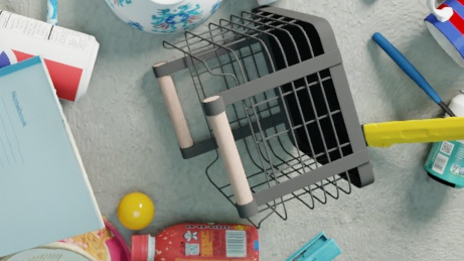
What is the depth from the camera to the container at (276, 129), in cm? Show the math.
Edge pixels: (217, 20), (286, 218)
Real size parallel to the image plane ≈ 20.3 cm
Size in pixels = √((286 - 217)² + (218 - 20)²) = 210 px
Focal length ≈ 920 px
Distance from the camera = focal length × real size / size in pixels = 920 × 20.3 / 210 = 88.9 cm
